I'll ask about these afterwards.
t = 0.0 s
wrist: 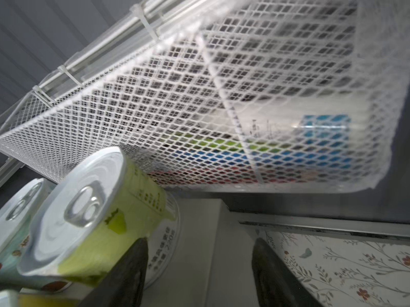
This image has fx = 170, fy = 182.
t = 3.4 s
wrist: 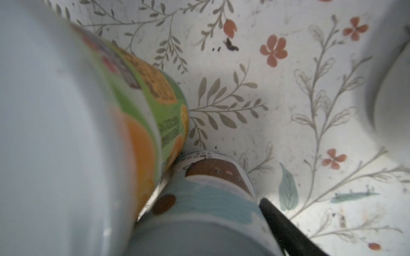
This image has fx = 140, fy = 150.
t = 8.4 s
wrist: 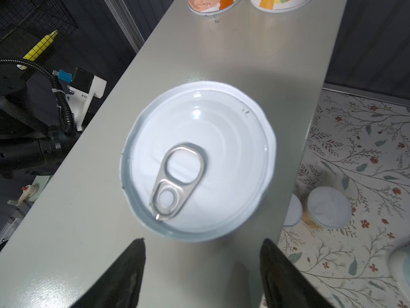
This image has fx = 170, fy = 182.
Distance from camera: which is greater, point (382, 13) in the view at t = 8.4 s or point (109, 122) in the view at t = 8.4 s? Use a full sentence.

Out of point (382, 13) in the view at t = 8.4 s and point (109, 122) in the view at t = 8.4 s, the one further from the camera is point (382, 13) in the view at t = 8.4 s.

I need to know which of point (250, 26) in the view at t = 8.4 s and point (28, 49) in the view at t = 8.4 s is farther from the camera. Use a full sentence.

Out of point (250, 26) in the view at t = 8.4 s and point (28, 49) in the view at t = 8.4 s, the one further from the camera is point (28, 49) in the view at t = 8.4 s.

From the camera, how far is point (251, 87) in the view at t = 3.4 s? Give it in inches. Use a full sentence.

From where the picture was taken, point (251, 87) in the view at t = 3.4 s is about 3.8 inches away.

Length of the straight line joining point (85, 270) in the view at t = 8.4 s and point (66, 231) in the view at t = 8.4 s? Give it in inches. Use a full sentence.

The distance from point (85, 270) in the view at t = 8.4 s to point (66, 231) in the view at t = 8.4 s is 1.5 inches.

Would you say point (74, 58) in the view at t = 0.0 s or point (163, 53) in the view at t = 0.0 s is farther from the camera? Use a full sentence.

Of point (74, 58) in the view at t = 0.0 s and point (163, 53) in the view at t = 0.0 s, the one sitting further away is point (74, 58) in the view at t = 0.0 s.

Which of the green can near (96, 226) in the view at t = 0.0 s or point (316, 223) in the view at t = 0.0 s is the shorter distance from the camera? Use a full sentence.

In the comparison between the green can near (96, 226) in the view at t = 0.0 s and point (316, 223) in the view at t = 0.0 s, the closer to the camera is the green can near (96, 226) in the view at t = 0.0 s.

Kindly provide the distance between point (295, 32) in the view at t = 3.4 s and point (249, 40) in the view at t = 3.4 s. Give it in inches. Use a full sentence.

The distance of point (295, 32) in the view at t = 3.4 s from point (249, 40) in the view at t = 3.4 s is about 1.1 inches.

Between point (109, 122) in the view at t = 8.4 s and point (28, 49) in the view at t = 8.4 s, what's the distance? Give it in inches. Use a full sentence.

Taking depth into account, point (109, 122) in the view at t = 8.4 s and point (28, 49) in the view at t = 8.4 s are 17.5 inches apart.

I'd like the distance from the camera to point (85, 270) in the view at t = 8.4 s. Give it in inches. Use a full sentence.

The camera sees point (85, 270) in the view at t = 8.4 s at a depth of 5.3 inches.

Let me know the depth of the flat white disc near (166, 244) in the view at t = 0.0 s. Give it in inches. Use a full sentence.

Along the camera's viewing axis, the flat white disc near (166, 244) in the view at t = 0.0 s is 4.4 inches out.

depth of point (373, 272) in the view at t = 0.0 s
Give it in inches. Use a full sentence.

Point (373, 272) in the view at t = 0.0 s is at a depth of 12.5 inches.

